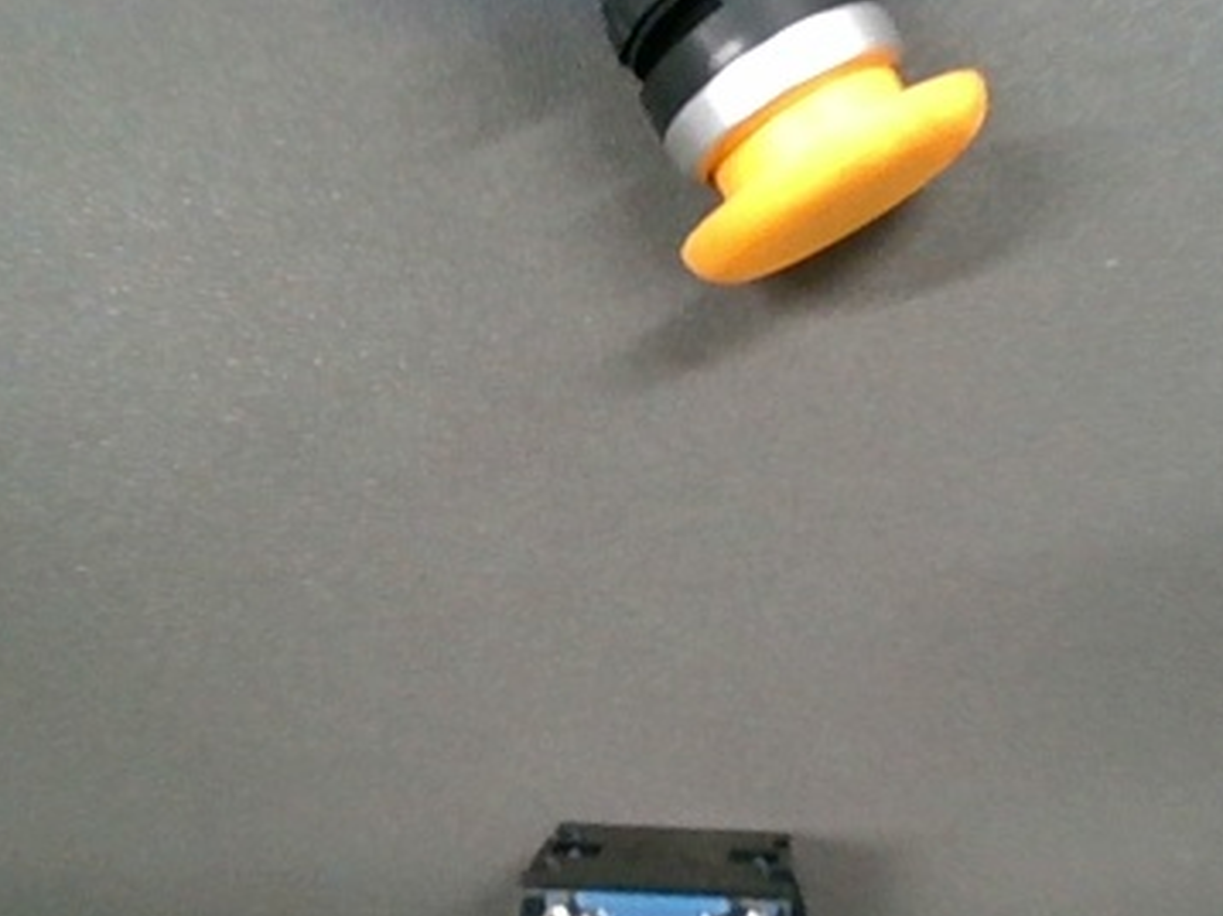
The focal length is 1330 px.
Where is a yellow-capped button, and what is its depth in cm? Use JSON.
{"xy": [831, 158], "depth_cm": 14.2}
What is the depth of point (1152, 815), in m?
0.17
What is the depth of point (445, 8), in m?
0.17
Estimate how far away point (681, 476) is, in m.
0.17
